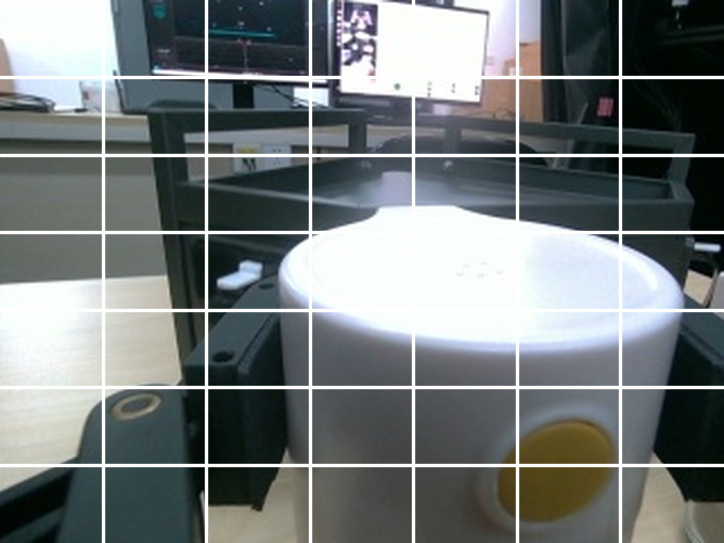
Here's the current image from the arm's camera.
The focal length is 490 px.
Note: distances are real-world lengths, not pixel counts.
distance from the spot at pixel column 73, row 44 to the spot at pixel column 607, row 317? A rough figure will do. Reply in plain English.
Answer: Straight line: 4.22 m.
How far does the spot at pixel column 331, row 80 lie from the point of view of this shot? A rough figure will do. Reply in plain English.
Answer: About 1.83 m.
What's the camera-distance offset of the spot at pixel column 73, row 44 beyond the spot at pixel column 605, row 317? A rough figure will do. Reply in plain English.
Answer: The gap is 3.41 m.
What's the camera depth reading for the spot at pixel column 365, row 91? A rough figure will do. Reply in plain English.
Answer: 1.86 m.
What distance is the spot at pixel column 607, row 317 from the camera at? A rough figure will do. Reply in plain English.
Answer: Close to 0.06 m.
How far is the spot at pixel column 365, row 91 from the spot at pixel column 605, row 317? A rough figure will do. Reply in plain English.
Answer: Around 1.93 m, point to point.
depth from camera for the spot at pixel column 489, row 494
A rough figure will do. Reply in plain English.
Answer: Around 0.06 m.
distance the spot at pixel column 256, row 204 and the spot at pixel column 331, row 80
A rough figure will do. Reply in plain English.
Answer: 1.74 m or so.
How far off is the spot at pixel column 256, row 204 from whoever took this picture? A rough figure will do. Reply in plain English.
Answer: About 0.23 m.
